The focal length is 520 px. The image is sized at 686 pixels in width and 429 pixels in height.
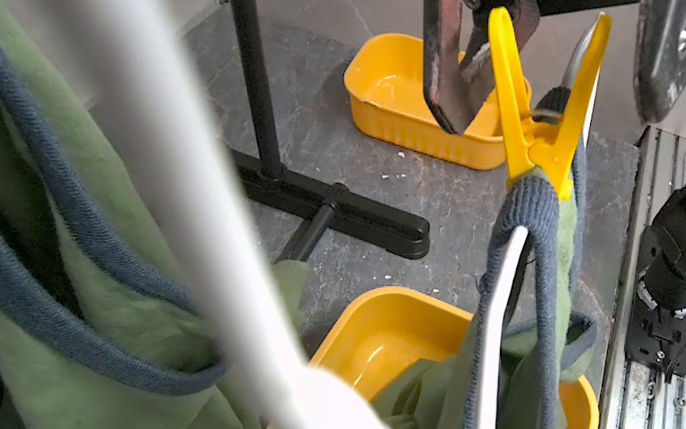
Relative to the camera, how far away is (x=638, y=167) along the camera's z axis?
71.3cm

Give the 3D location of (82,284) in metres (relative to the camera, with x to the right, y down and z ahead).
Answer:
(-0.090, 0.026, 0.221)

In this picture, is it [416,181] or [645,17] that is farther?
[416,181]

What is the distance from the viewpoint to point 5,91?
18.1cm

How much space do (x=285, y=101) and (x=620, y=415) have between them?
588 mm

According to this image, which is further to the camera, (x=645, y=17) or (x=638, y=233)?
(x=638, y=233)

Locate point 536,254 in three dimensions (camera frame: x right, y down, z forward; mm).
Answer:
(47, 9, 119)

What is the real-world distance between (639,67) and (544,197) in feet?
0.128

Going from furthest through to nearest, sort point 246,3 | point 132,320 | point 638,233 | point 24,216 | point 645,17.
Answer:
point 638,233 > point 246,3 > point 132,320 > point 24,216 > point 645,17

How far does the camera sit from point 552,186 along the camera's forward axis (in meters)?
0.120

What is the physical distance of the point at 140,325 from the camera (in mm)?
244

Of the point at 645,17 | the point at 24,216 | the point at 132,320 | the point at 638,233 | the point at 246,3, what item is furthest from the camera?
the point at 638,233

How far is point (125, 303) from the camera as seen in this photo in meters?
0.234

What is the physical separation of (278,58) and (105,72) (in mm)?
846

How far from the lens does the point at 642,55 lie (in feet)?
0.385

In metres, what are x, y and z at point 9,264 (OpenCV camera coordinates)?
(-0.097, 0.016, 0.191)

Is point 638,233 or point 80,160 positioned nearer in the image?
point 80,160

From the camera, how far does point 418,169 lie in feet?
2.334

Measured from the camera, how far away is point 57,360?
217 mm

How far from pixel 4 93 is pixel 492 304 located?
150mm

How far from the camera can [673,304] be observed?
50.7 cm

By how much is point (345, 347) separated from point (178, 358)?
25.0 cm

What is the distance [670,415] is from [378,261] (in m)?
0.358
